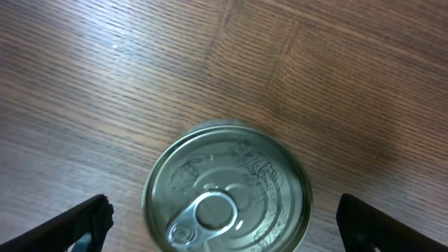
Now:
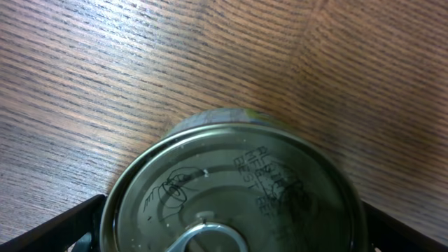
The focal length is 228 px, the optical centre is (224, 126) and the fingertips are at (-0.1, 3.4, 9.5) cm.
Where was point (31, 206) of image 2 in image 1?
[76, 191]
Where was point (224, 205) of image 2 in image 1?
[222, 179]
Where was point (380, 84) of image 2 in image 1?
[327, 103]
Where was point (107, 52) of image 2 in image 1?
[142, 79]
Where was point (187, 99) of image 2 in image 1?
[196, 112]
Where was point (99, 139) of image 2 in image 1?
[131, 140]
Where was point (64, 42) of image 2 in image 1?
[113, 72]
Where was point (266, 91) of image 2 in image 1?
[250, 107]
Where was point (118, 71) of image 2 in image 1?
[149, 92]
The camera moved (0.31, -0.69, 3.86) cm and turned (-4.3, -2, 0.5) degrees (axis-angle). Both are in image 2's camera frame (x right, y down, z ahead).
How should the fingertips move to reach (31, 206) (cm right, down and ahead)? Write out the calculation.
In image 1: (76, 191)
Lens distortion: small
Corrected for the turn = (76, 191) rotated by (4.3, 2, -0.5) degrees = (90, 173)
Shift in x = 90 - 31 = 59 px
Pixels from centre = 90 - 224 = -134 px
Depth = (focal length * move right - pixels from centre * move ahead) / shift = (228 * 0.31 - (-134) * 3.86) / 59 = (70.68 - (-517.24)) / 59 = 587.92 / 59 = 10.0 cm
Right of the camera ~ -8.6 cm
Down from the camera ~ 3.5 cm
Offset = (right, down, depth) - fingertips = (-8.6, 3.5, 10.0) - (-0.1, 3.4, 9.5) = (-8.5, 0.1, 0.5) cm
Is that point where the fingertips would close? no
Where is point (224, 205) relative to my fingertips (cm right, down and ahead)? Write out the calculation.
In image 1: (222, 179)
Lens distortion: small
Corrected for the turn = (222, 179) rotated by (4.3, 2, -0.5) degrees = (230, 161)
Shift in y = 161 - 205 = -44 px
Pixels from centre = 161 - 126 = 35 px
Depth = (focal length * move down - pixels from centre * move ahead) / shift = (228 * (-0.69) - 35 * 3.86) / (-44) = (-157.32 - 135.1) / (-44) = -292.42 / (-44) = 6.6 cm
Right of the camera = (x - centre x) * depth / focal length = (224 - 224) * 6.6 / 228 = 0.0 cm
Down from the camera = (y - centre y) * depth / focal length = (205 - 126) * 6.6 / 228 = 2.3 cm
Offset = (right, down, depth) - fingertips = (0.0, 2.3, 6.6) - (-0.1, 3.4, 9.5) = (0.1, -1.1, -2.9) cm
Is that point where the fingertips would close? no
